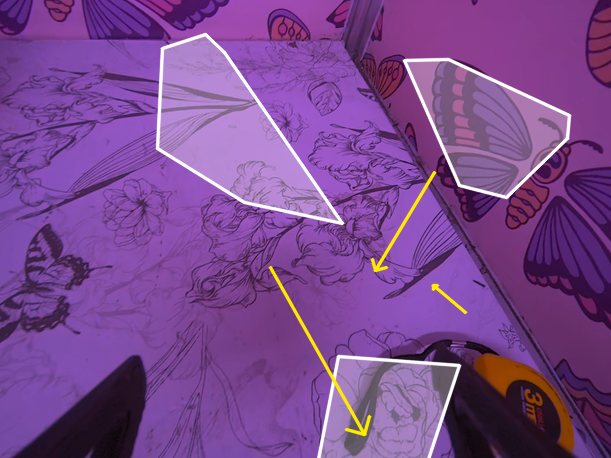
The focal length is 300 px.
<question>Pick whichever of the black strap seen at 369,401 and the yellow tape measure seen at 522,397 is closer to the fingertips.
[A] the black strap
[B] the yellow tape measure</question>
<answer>A</answer>
